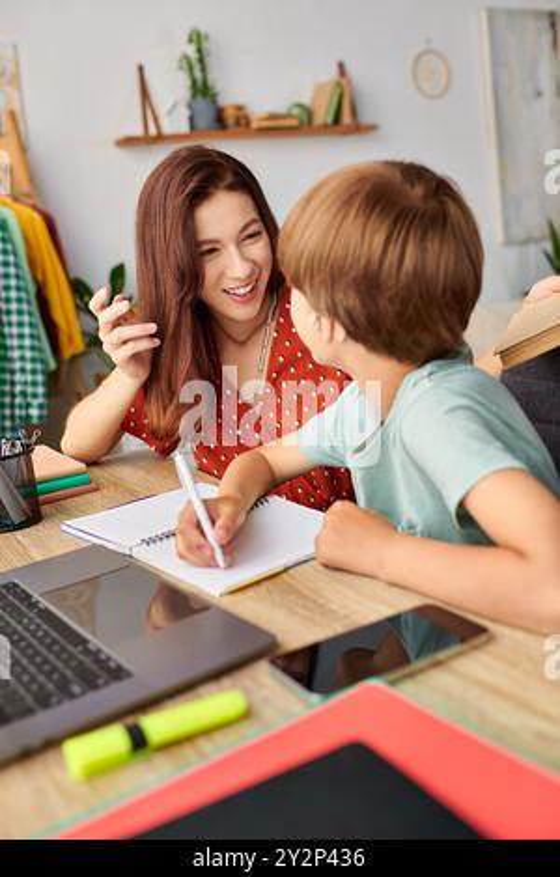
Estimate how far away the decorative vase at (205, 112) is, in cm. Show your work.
Endpoints: (202, 97), (202, 131)
Real size ≈ 14.6 cm
Apparent size = 131 - 97 = 34 px
Focal length ≈ 920 px
Depth = focal length * real size / apparent size = 920 * 14.6 / 34 = 395.1 cm
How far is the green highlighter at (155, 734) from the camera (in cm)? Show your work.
Endpoints: (64, 763), (245, 695)
Real size ≈ 14.4 cm
Apparent size = sqrt((245 - 64)^2 + (763 - 695)^2) = 193 px
Depth = focal length * real size / apparent size = 920 * 14.4 / 193 = 68.6 cm
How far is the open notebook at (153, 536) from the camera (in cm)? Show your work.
Endpoints: (61, 529), (314, 550)
Real size ≈ 31.5 cm
Apparent size = sqrt((314 - 61)^2 + (550 - 529)^2) = 254 px
Depth = focal length * real size / apparent size = 920 * 31.5 / 254 = 114.1 cm
